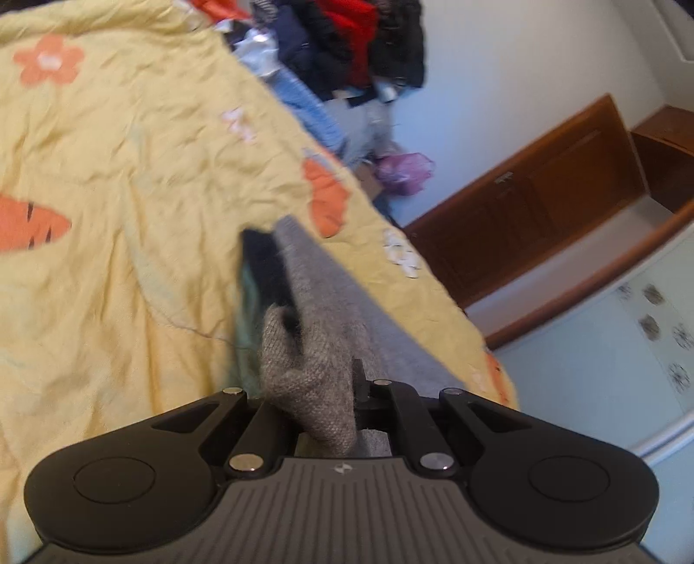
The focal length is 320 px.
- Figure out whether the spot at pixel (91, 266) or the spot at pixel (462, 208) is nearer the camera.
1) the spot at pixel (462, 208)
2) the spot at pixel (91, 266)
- 2
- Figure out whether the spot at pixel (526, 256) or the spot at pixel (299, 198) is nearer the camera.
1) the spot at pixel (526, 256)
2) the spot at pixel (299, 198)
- 2
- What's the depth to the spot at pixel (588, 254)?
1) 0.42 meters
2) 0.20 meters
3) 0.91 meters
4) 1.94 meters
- 4
